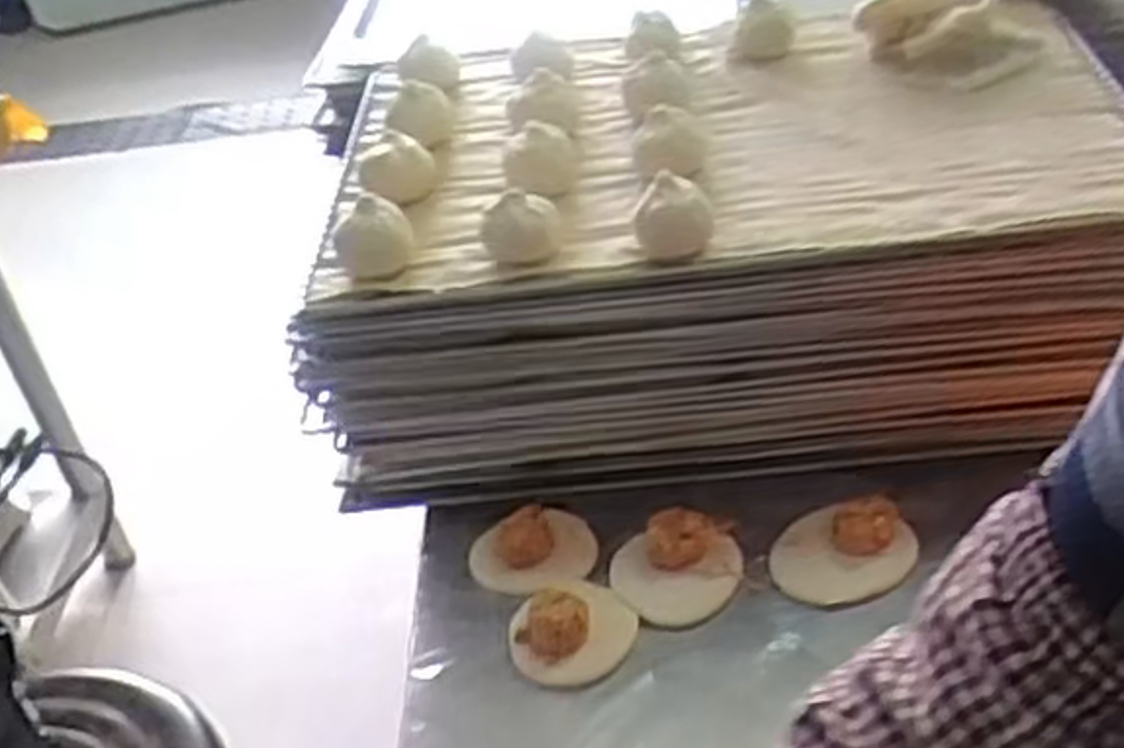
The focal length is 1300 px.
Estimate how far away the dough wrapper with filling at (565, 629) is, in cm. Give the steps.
Edge pixels: (507, 635), (637, 635)
Actual size ≈ 8.3 cm
Size in the image = 637 - 507 = 130 px
Distance from the camera = focal length · actual size / size in the image = 1300 · 8.3 / 130 = 83.0 cm
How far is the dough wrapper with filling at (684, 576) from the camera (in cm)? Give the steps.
Edge pixels: (637, 615), (729, 526)
Actual size ≈ 8.6 cm
Size in the image = √((729 - 637)² + (615 - 526)²) = 128 px
Distance from the camera = focal length · actual size / size in the image = 1300 · 8.6 / 128 = 87.3 cm
